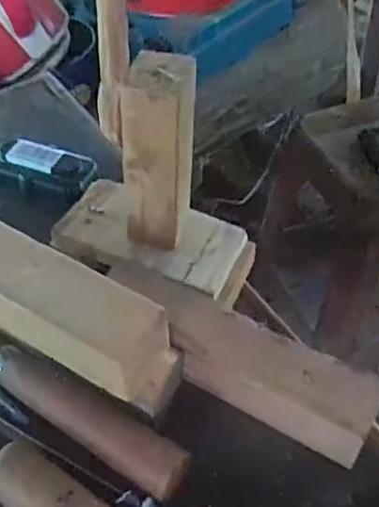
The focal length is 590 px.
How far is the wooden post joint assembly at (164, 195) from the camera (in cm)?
39.7
